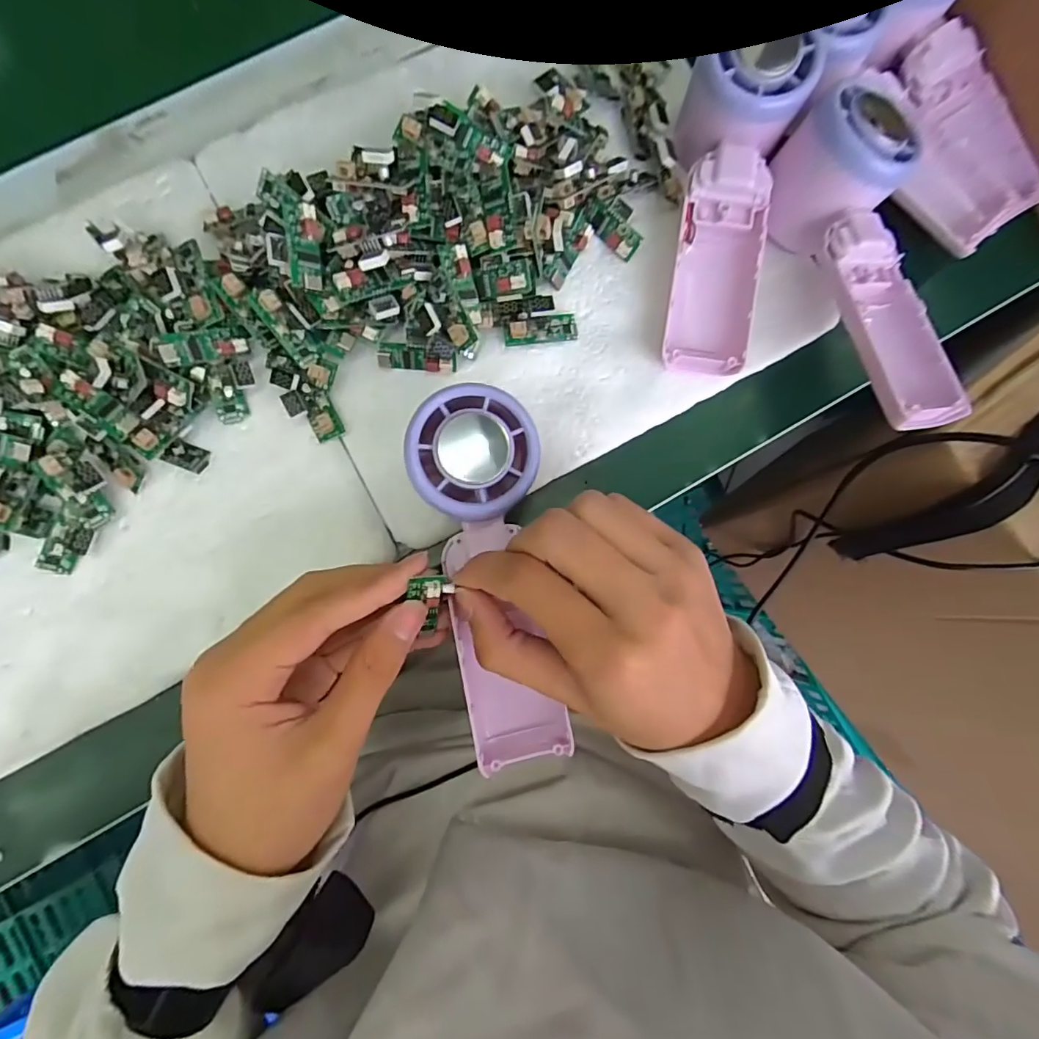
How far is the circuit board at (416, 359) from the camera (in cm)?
26.3
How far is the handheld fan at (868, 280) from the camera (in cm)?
24.7
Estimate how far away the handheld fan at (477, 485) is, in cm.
22.7
